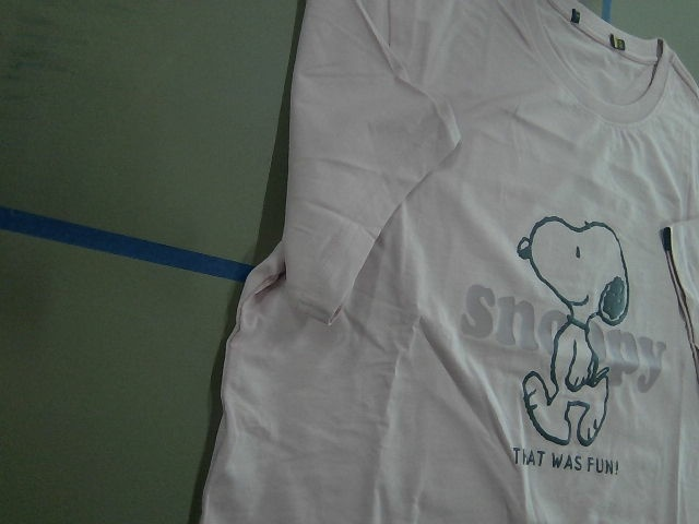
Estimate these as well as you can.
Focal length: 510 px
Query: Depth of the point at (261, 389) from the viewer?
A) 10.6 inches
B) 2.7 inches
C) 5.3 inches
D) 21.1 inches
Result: A
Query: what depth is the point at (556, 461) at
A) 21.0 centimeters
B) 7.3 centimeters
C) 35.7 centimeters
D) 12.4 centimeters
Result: C
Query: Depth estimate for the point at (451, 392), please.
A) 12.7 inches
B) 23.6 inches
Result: A
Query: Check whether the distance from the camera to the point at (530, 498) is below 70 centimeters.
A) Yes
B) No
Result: A
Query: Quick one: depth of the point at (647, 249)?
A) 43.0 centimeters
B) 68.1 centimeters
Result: A
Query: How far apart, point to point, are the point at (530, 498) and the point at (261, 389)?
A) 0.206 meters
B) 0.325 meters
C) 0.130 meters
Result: A
